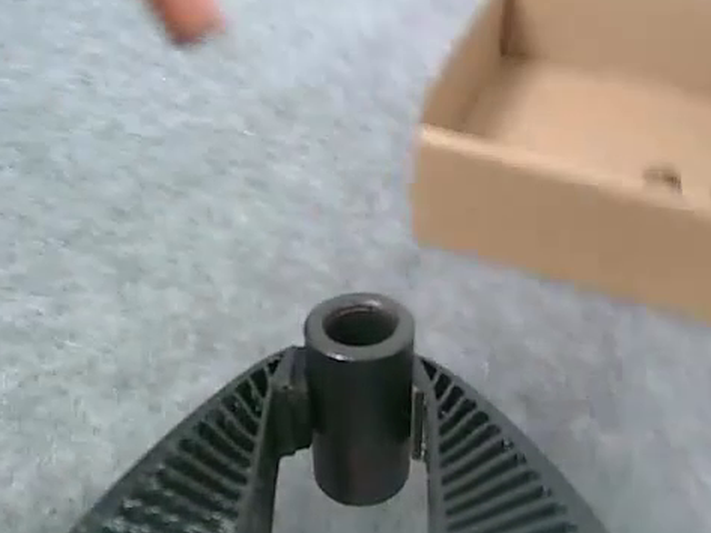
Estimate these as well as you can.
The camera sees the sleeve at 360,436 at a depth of 12 centimetres.
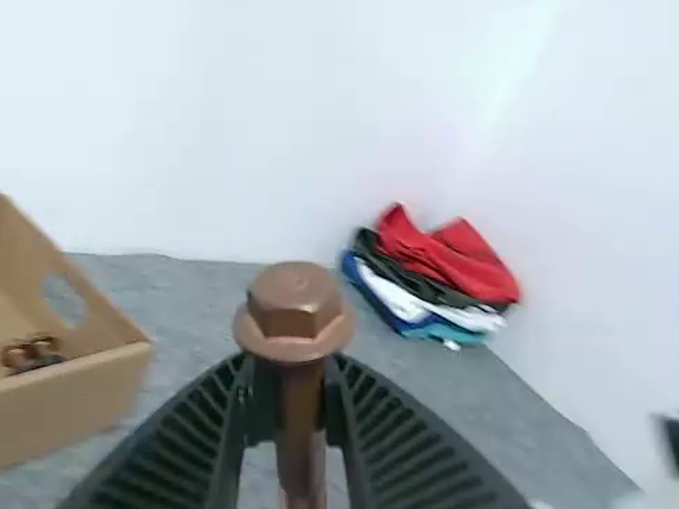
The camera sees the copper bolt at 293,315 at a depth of 11 centimetres.
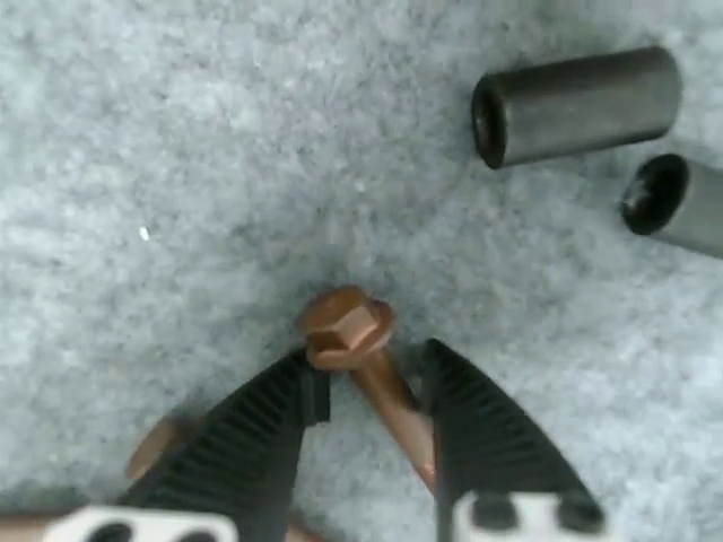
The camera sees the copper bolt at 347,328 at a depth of 10 centimetres.
